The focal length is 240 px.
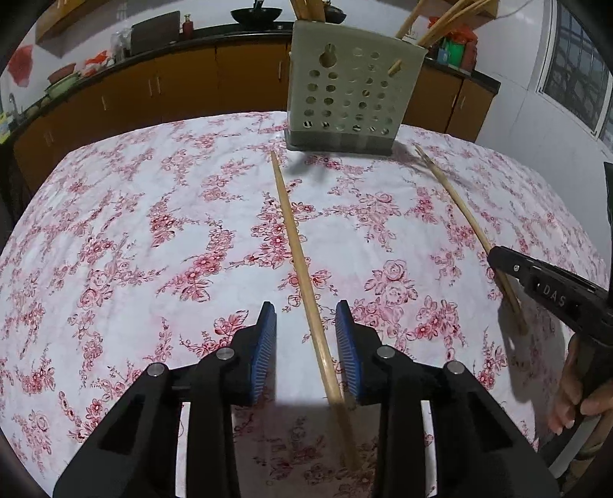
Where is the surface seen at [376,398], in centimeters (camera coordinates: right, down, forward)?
(2.4, 5.0, 6.5)

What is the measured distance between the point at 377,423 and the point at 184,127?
38.7cm

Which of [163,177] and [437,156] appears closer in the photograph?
[163,177]

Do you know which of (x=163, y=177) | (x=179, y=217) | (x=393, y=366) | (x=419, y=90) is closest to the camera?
(x=393, y=366)

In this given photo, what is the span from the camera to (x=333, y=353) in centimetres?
12.0

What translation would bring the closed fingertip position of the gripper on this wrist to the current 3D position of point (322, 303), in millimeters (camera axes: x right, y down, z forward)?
(10, -2, 8)

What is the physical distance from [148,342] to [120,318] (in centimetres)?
2.9

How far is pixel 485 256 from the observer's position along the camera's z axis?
176 mm

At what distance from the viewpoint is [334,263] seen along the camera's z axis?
15.7 cm

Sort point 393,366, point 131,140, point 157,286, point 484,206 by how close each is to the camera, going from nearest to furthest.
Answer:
1. point 393,366
2. point 157,286
3. point 484,206
4. point 131,140

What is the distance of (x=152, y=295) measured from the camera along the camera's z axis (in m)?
0.13

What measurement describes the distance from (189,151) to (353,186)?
18.9 cm

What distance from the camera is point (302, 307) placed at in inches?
5.33

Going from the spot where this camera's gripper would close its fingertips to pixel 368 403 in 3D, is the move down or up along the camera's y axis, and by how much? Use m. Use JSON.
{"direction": "down", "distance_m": 0.018}

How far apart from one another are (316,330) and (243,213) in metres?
0.10

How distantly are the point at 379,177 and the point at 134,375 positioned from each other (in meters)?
0.27

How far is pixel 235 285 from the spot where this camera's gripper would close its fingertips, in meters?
0.05

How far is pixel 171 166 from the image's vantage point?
8.45 inches

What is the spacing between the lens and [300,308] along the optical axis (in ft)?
0.44

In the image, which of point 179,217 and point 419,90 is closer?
point 179,217

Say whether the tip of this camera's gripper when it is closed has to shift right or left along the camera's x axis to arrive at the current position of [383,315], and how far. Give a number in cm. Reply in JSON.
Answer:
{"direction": "right", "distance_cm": 4.8}

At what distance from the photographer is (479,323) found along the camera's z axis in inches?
5.28

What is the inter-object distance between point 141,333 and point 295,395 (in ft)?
0.32

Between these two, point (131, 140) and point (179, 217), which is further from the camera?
point (131, 140)

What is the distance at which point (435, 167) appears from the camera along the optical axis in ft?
0.88

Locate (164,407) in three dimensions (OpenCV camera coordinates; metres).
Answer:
(-0.043, 0.048, 0.050)

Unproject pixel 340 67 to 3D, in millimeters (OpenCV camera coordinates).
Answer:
(32, -170, 172)
